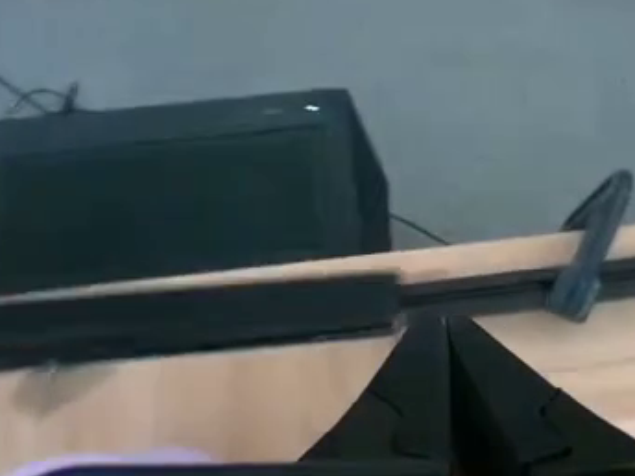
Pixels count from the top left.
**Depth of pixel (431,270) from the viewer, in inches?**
Maybe 13.0 in.

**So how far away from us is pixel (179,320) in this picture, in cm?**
Roughly 33.4 cm from the viewpoint.

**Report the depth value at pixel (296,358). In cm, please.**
About 32.7 cm from the camera.

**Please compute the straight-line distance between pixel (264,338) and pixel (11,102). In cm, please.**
Roughly 135.8 cm.

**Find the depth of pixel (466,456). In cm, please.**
Roughly 8.3 cm.

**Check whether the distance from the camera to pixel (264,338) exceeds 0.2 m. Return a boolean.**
True

